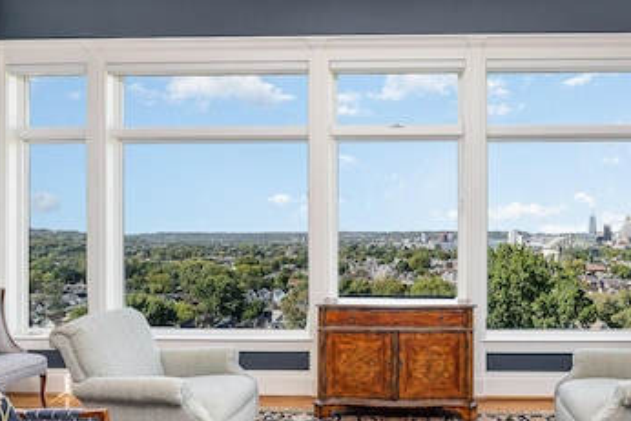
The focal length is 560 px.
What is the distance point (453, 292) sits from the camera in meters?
4.49

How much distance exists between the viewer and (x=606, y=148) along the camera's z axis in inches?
169

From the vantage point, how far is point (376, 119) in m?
4.63

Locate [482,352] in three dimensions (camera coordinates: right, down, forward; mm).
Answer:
(1331, 1132, 4256)

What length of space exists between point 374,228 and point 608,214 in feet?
6.30

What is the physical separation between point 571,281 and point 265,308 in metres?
2.56

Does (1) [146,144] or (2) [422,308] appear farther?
(1) [146,144]

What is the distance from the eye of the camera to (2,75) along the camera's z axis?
5.06m

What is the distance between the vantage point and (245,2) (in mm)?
4733

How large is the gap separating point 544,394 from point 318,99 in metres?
2.97

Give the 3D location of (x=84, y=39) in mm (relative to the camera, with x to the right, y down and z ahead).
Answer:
(-1807, -1364, 4944)

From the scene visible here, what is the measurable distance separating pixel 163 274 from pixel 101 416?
2.57m

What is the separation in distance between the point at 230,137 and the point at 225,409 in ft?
7.82

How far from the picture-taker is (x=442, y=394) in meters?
3.83

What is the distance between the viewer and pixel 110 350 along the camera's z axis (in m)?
3.21

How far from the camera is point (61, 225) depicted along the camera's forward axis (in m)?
5.11

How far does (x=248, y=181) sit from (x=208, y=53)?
106cm

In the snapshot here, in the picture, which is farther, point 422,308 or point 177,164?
point 177,164

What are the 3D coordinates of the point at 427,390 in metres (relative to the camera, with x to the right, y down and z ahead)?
(0.80, 1.28, 3.85)

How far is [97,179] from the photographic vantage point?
4.89 m

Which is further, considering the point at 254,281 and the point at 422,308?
the point at 254,281
